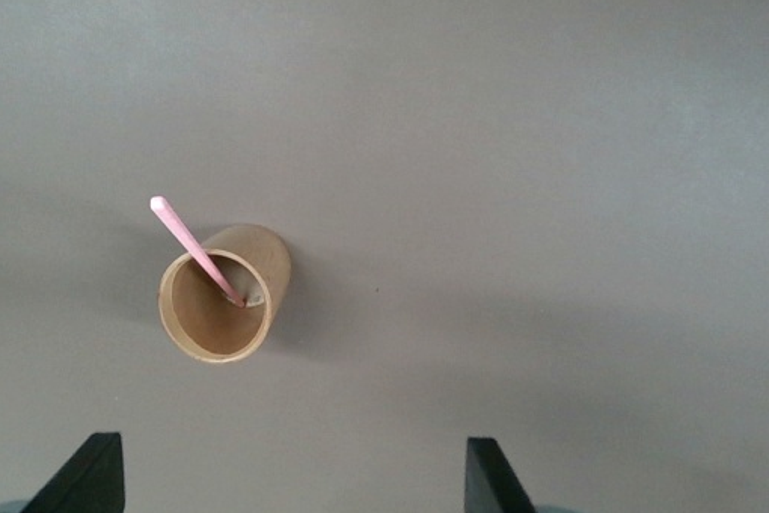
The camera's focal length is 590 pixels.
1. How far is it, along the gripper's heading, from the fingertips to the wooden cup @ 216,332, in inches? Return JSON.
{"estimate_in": 11.3}
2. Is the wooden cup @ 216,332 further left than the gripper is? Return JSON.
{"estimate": true}
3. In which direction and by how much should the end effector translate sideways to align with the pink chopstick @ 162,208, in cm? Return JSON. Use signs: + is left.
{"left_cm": 8.4}
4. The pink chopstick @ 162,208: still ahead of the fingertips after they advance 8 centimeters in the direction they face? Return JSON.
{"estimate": true}
